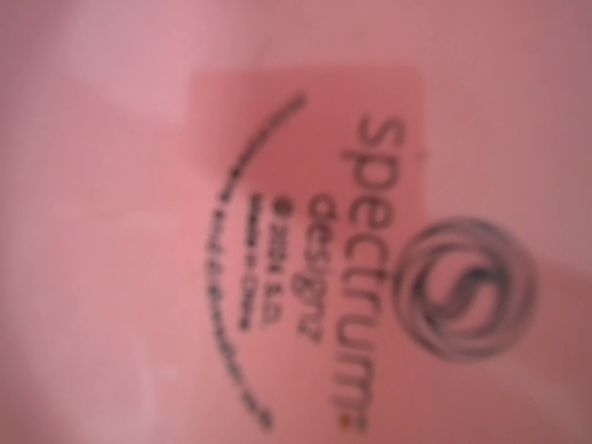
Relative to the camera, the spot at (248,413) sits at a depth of 1.6in.
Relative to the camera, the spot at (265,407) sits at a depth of 1.5in.
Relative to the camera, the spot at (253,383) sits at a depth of 1.5in.
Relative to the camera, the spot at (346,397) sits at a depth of 1.6in.
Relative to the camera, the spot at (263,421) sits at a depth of 2.3in.
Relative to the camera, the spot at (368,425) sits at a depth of 1.7in.
